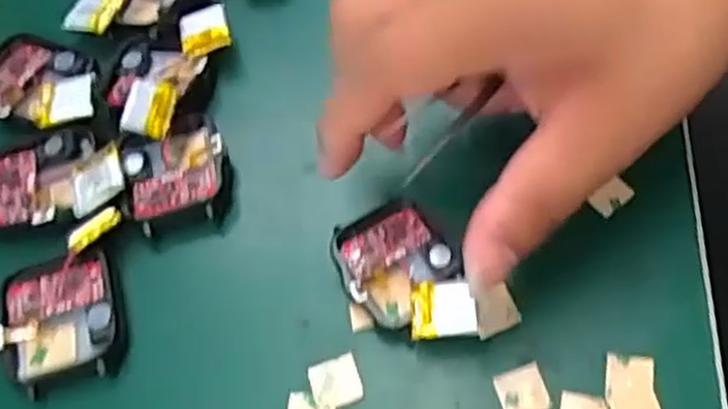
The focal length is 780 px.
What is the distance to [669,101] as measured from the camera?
0.744 ft

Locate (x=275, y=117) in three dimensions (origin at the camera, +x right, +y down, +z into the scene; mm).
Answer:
(-35, -36, 328)

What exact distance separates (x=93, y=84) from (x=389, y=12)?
0.140 m

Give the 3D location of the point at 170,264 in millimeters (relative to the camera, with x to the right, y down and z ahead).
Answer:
(-67, 21, 291)

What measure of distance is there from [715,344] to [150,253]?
7.78 inches

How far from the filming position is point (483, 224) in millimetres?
230

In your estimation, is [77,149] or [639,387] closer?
[639,387]

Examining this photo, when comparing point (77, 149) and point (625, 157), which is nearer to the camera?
point (625, 157)

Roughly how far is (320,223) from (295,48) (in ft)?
0.285

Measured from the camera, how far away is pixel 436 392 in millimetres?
255

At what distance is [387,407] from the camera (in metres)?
0.255

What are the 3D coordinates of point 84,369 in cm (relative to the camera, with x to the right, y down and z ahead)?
(-8.8, 5.2, 26.9)

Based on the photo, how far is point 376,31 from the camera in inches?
9.31

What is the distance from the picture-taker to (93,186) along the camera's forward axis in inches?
11.49

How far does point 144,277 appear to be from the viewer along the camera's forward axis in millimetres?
289

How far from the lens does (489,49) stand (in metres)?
0.220

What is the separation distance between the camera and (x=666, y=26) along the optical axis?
0.217 m

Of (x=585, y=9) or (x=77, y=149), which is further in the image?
(x=77, y=149)

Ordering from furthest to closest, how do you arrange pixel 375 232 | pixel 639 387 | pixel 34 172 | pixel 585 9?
pixel 34 172 → pixel 375 232 → pixel 639 387 → pixel 585 9

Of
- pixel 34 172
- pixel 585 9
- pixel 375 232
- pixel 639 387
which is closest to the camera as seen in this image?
pixel 585 9

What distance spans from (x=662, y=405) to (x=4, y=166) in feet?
0.821

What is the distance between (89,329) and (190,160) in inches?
2.70

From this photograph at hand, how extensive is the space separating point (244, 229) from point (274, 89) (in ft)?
0.222
